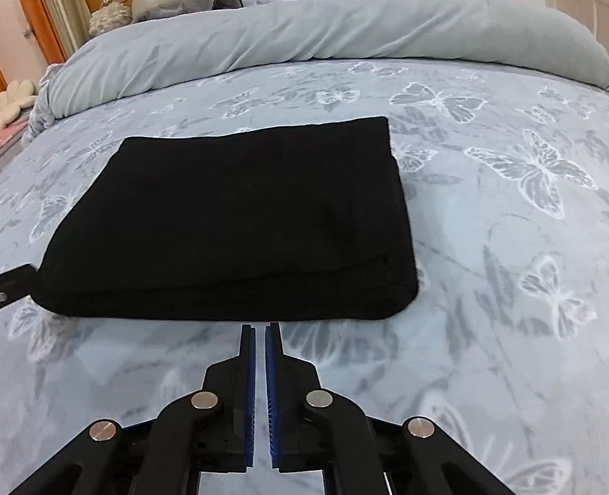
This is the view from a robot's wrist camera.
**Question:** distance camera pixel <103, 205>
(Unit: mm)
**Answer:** I'd estimate 255 millimetres.

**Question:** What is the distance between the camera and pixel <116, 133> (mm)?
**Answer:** Roughly 547 millimetres.

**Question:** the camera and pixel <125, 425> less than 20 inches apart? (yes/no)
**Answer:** Yes.

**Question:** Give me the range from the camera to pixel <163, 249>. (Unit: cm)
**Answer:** Somewhere near 20 centimetres.

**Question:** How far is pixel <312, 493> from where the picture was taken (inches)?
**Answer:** Close to 5 inches.

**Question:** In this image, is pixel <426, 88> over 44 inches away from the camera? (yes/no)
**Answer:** No.

